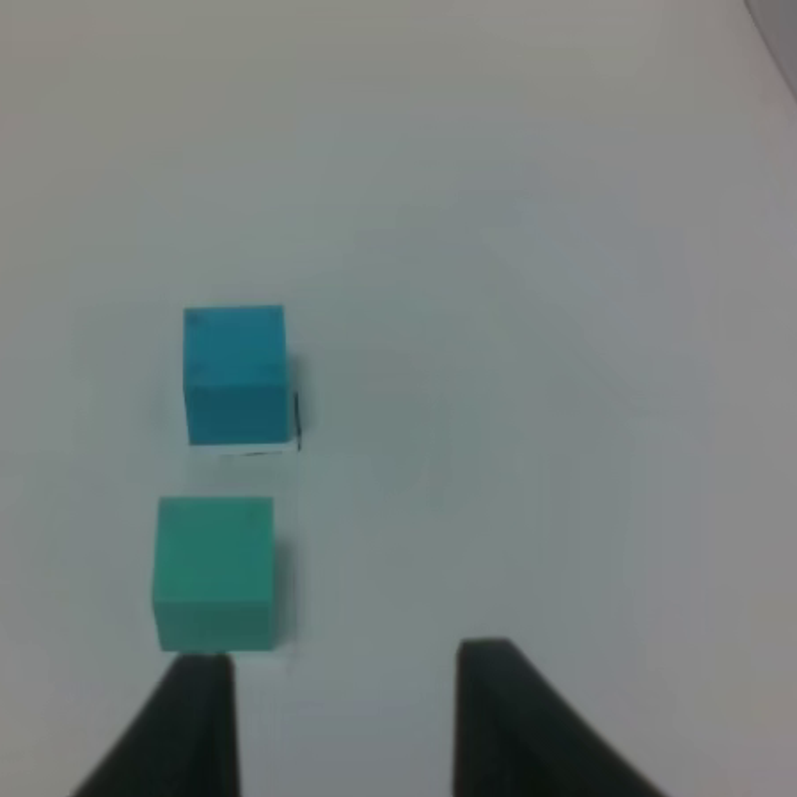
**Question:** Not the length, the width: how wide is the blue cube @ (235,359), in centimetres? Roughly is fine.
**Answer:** My estimate is 4 cm.

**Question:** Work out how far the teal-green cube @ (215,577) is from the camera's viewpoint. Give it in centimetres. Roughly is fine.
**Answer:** Looks like 36 cm.

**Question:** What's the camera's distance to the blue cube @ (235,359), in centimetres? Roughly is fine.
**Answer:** About 41 cm.

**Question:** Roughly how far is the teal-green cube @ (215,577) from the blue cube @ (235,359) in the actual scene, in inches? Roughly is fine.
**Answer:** About 4 in.

